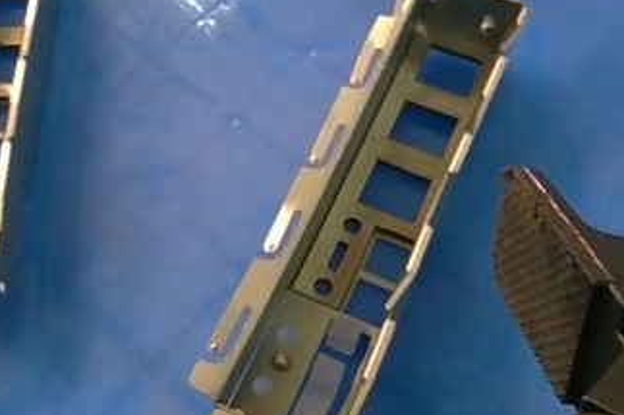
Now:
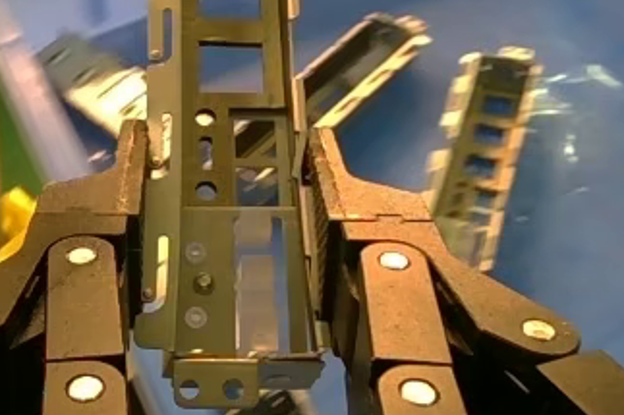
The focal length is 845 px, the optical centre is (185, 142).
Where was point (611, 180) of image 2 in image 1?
[193, 29]
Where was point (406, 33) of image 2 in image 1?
out of view
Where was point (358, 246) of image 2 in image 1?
on the gripper
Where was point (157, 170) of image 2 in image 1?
moved
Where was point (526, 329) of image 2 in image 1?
on the gripper
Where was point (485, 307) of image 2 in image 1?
on the gripper
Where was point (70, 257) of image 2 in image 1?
on the gripper
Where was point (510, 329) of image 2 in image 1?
on the gripper
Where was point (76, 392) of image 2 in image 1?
on the gripper
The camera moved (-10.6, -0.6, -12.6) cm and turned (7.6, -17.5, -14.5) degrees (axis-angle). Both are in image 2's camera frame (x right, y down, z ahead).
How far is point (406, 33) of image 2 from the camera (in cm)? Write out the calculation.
In image 1: out of view, so can't triangulate
Depth ≈ 40.6 cm
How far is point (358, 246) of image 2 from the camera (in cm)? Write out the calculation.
In image 1: it moves with the camera, so can't triangulate
Depth ≈ 11.6 cm
